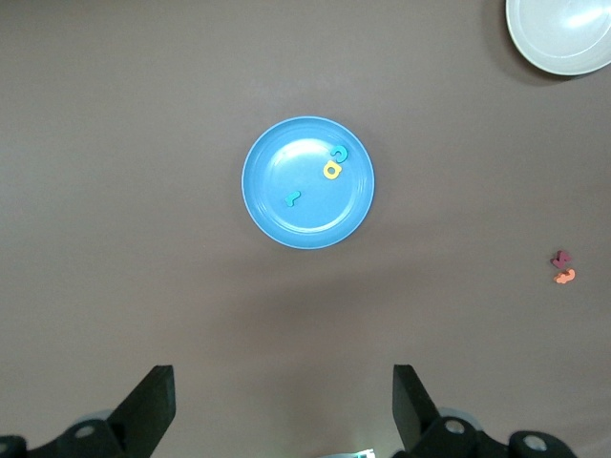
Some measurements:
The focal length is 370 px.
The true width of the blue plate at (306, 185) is 196 millimeters.
